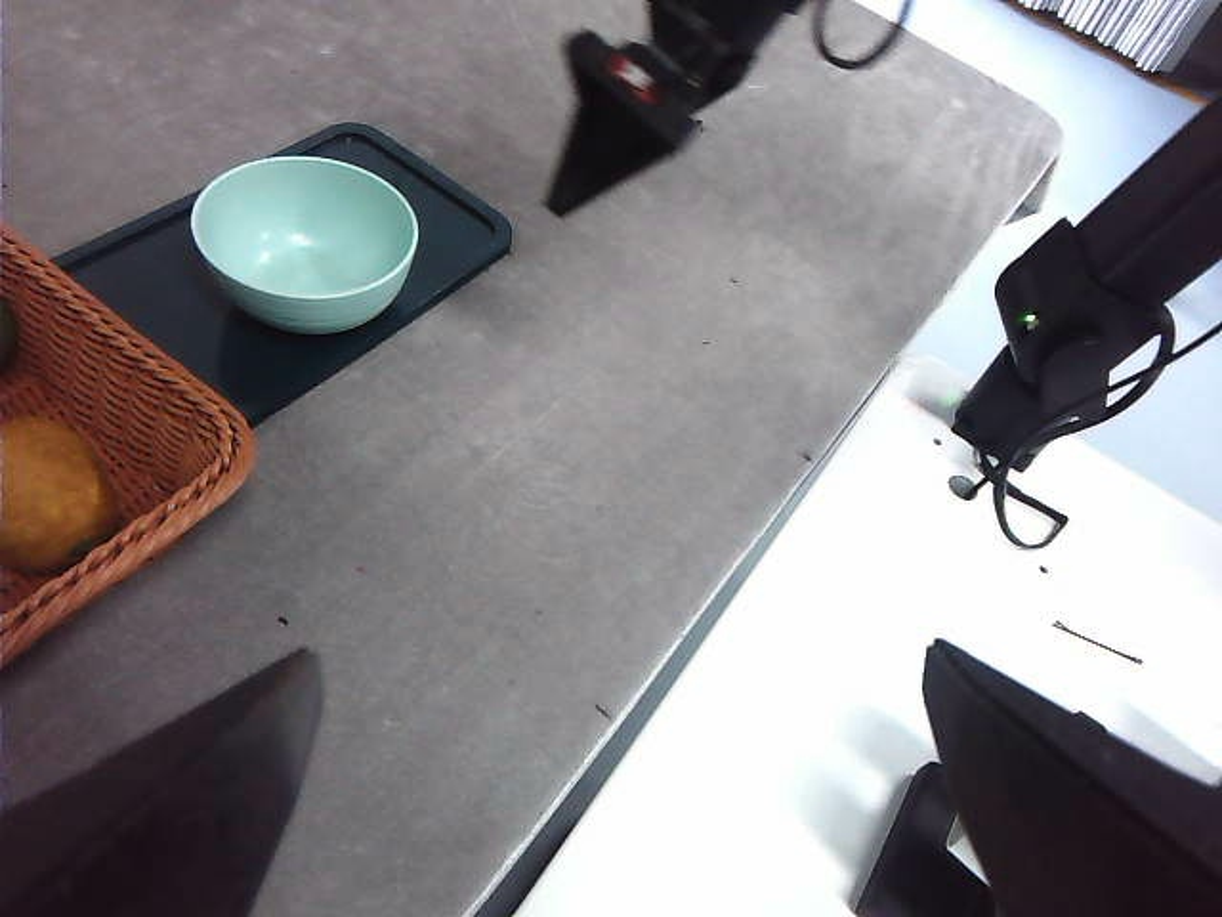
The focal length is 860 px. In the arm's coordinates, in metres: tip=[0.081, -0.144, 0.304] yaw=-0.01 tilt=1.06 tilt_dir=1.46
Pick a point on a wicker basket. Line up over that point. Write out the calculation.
Wicker basket: at (176, 447)
Where the gripper would land: below the image
Offset right in the image ≈ -0.177 m
Offset up in the image ≈ 0.215 m
Image right, in the arm's axes = (cos(yaw), sin(yaw)) = (cos(-0.01), sin(-0.01)) = (1.000, -0.010)
Image up, in the arm's axes = (-sin(yaw), cos(yaw)) = (0.010, 1.000)
Move = offset right * image right + offset up * image up = -0.177 * (1.000, -0.010) + 0.215 * (0.010, 1.000) = (-0.175, 0.217) m
Target = tip + move = (0.081, -0.144) + (-0.175, 0.217) = (-0.094, 0.073) m
Distance to move = sqrt((-0.175)^2 + 0.217^2) = 0.279 m
Lined up already (within 0.02 m)? 0.279 >= 0.02, so no
